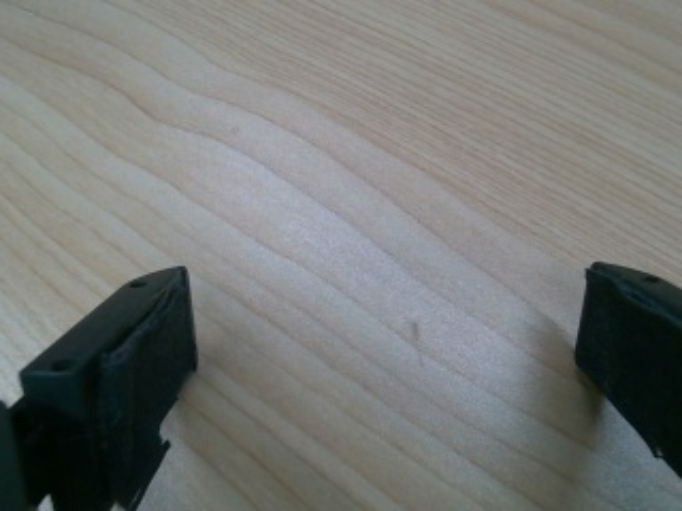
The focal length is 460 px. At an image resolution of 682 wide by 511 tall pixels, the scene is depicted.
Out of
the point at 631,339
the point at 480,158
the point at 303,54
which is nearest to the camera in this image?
the point at 631,339

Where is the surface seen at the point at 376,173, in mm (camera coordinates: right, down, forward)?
(9, -22, 124)

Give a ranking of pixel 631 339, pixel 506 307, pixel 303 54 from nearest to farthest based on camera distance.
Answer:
pixel 631 339 < pixel 506 307 < pixel 303 54

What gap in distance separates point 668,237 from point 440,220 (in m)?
0.057

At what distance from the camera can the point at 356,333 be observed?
0.102 meters

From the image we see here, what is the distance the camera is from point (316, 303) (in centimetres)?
10.6

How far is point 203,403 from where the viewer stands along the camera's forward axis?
9.5cm

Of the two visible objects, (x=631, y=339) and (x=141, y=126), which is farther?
(x=141, y=126)

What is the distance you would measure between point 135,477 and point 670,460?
7.6cm

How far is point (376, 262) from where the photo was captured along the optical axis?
0.111 meters

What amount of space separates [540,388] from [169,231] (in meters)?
0.093

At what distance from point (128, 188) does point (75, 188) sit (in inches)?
0.55

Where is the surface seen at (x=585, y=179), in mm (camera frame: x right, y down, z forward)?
(65, -20, 123)

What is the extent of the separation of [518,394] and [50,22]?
7.19 inches

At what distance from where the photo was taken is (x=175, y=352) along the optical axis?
7.8 centimetres

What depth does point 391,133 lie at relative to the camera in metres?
0.131

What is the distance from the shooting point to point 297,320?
10.4 cm

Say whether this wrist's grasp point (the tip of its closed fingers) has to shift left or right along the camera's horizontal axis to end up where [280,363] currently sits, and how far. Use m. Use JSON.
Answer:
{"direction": "left", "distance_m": 0.023}

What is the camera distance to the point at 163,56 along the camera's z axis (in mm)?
147

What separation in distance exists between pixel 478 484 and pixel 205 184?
0.310 feet

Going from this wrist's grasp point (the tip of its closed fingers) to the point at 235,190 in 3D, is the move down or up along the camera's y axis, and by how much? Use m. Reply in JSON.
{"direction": "up", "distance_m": 0.023}

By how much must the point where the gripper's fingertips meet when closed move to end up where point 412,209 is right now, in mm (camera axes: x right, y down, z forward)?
(8, -18, 6)

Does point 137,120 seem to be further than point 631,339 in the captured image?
Yes

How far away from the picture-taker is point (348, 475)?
8.9 cm

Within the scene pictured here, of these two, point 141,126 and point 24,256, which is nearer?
point 24,256

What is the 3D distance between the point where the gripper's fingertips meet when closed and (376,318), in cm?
1.1

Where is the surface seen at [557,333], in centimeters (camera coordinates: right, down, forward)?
(4.8, 1.7, 10.2)
